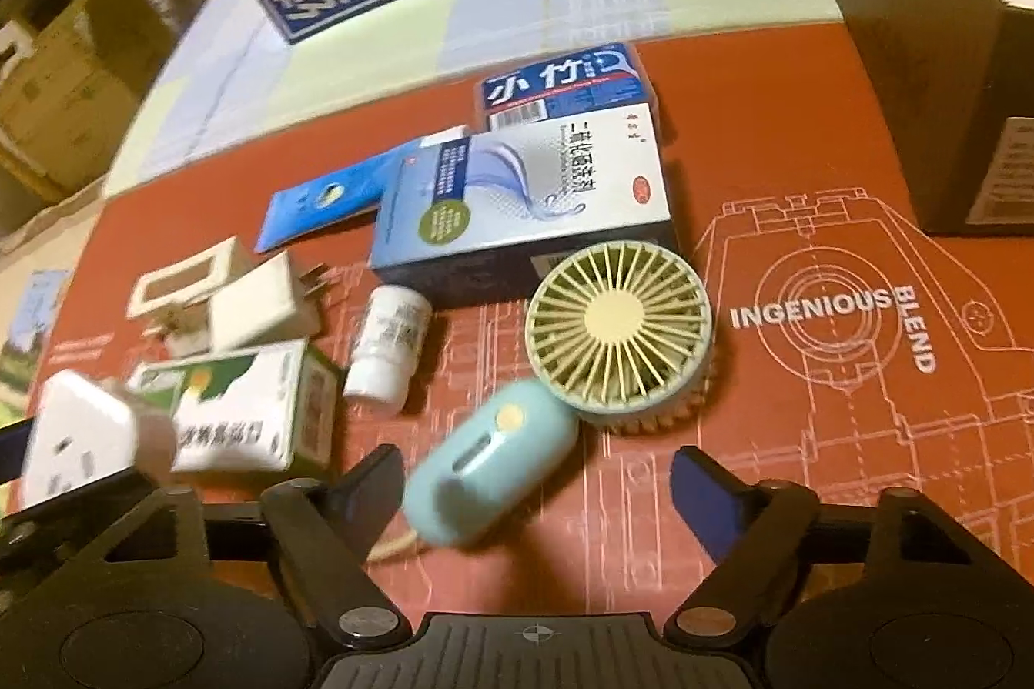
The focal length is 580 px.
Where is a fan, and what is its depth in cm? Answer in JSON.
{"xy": [617, 322], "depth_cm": 18.7}
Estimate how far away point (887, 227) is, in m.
0.211
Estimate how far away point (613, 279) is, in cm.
19.9
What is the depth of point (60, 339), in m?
0.340
